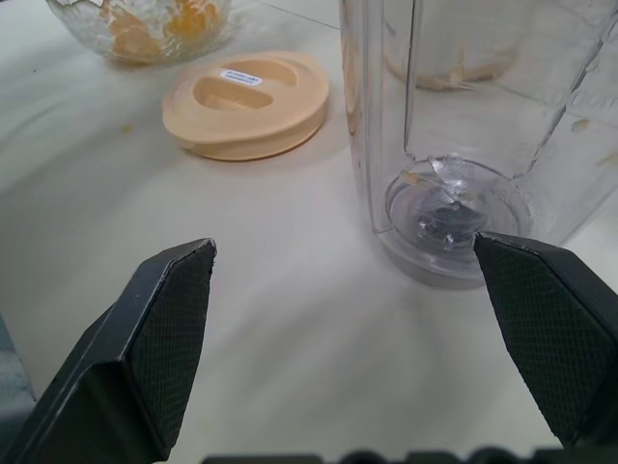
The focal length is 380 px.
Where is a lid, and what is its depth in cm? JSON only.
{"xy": [245, 106], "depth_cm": 29.2}
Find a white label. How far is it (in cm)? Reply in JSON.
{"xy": [237, 76], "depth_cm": 29.0}
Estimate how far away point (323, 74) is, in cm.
30.1
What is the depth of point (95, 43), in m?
0.36
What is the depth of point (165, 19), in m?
0.35
